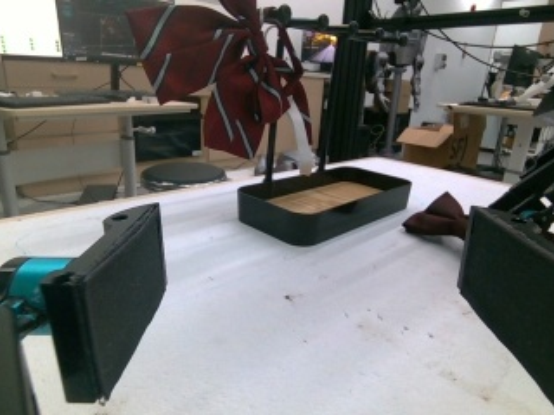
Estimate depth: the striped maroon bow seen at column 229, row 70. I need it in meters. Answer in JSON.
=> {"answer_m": 0.288}
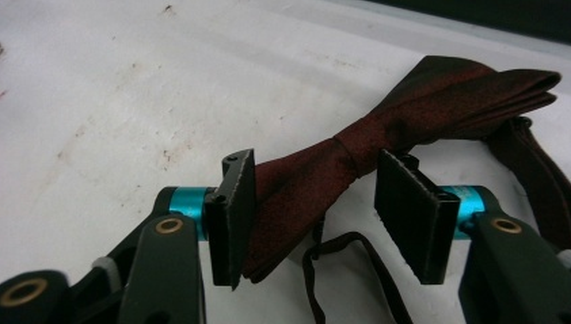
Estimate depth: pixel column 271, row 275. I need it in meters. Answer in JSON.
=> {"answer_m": 0.121}
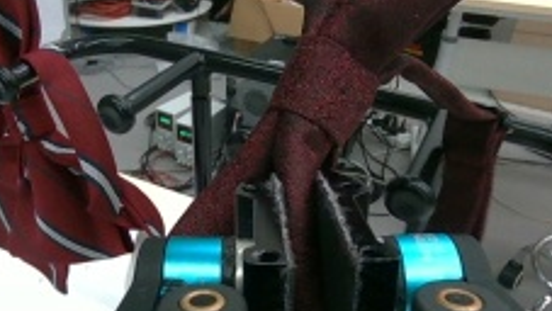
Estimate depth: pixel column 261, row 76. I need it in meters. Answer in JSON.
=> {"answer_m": 0.189}
